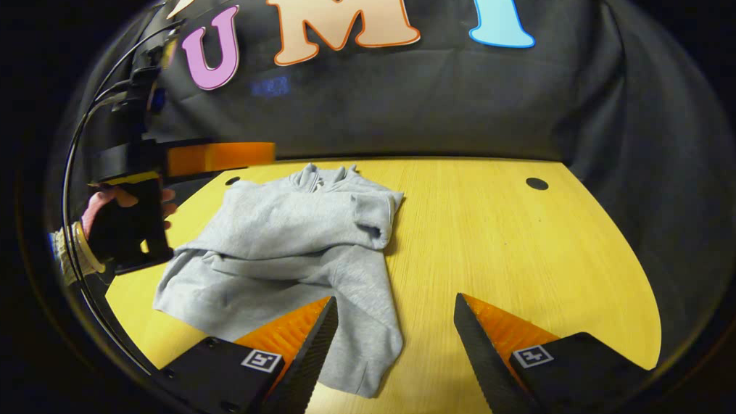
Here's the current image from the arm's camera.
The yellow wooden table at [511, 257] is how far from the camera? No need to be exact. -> Approximately 11 inches.
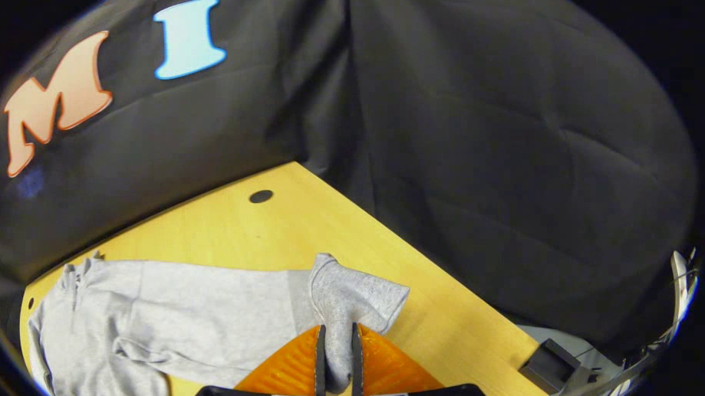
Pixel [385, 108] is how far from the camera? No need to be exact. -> Approximately 24 inches.
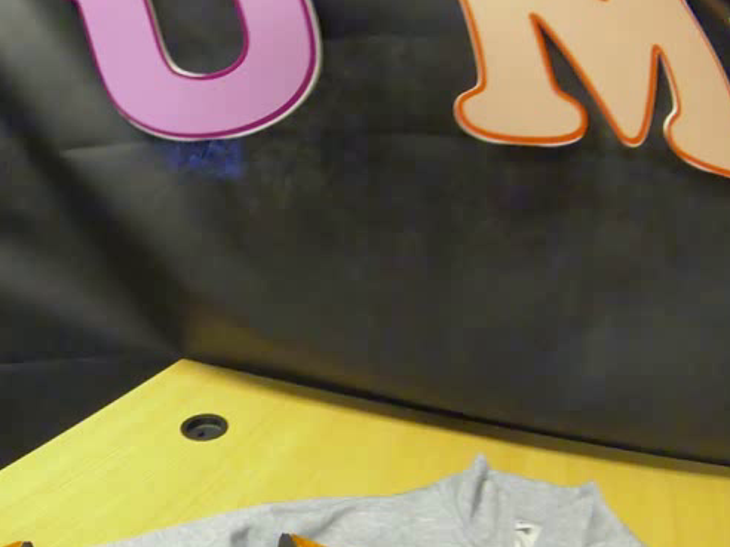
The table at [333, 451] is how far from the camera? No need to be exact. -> Approximately 17 inches.
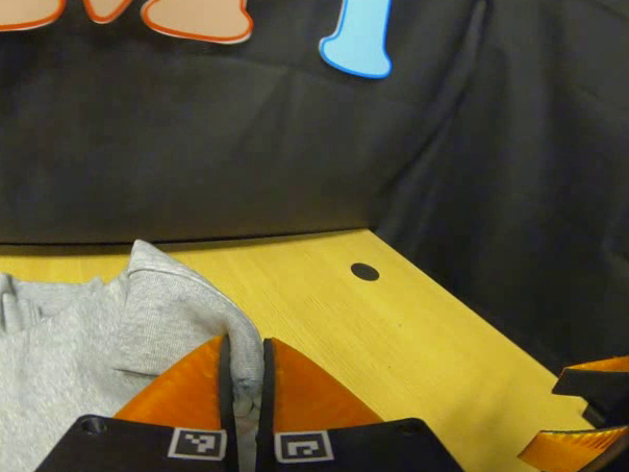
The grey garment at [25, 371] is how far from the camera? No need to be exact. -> Approximately 7 inches.
